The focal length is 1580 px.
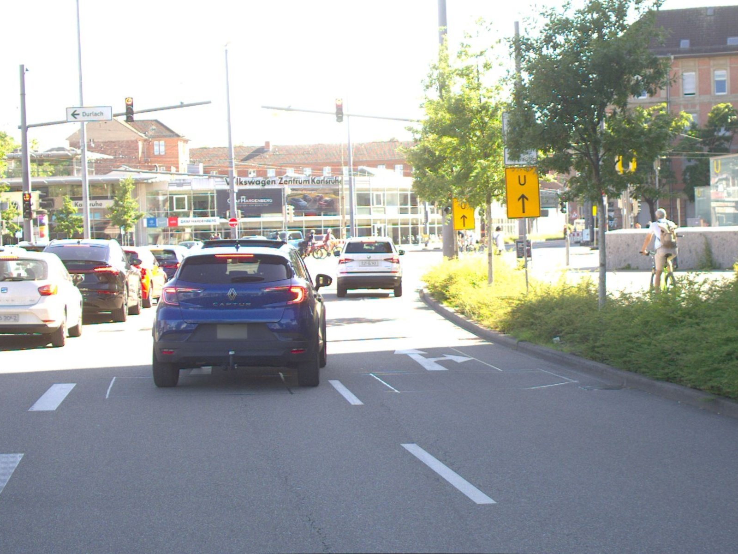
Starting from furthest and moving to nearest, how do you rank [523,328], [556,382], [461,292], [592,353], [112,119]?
[112,119]
[461,292]
[523,328]
[592,353]
[556,382]

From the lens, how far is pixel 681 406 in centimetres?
1470

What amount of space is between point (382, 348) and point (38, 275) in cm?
521

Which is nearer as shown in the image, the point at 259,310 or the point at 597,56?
the point at 259,310

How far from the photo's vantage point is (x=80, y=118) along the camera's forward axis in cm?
5117

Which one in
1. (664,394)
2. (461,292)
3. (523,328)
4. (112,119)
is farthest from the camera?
(112,119)

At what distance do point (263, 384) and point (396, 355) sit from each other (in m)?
4.38

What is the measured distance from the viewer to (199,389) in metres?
16.8

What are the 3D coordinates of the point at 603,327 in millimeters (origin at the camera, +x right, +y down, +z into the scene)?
(2947, 624, 19877)

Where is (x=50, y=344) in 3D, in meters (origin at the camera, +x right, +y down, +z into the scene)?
(-4.86, 1.02, 24.17)

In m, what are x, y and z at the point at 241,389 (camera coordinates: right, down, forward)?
(-1.37, 1.19, 16.91)

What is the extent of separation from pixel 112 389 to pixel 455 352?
20.8 feet

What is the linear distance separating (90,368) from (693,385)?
25.6 ft

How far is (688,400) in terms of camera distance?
15.2 metres

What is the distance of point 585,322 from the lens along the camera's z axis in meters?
22.5

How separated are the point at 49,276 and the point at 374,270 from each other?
64.4 ft

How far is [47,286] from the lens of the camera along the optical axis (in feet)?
77.3

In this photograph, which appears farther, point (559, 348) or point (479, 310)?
point (479, 310)

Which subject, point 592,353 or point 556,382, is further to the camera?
point 592,353

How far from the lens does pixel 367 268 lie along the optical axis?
42.7m

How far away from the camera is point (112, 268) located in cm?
3031

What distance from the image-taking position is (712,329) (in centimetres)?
1446

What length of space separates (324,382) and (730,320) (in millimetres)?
4260
